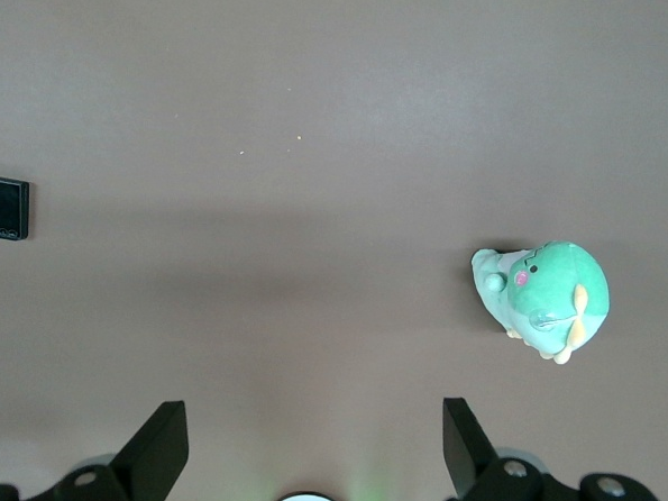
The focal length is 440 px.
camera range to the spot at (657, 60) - 544 mm.
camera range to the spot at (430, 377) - 652 mm.
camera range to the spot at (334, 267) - 621 mm.
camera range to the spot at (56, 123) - 590 mm.
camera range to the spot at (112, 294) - 641 mm.
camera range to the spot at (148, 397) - 674 mm.
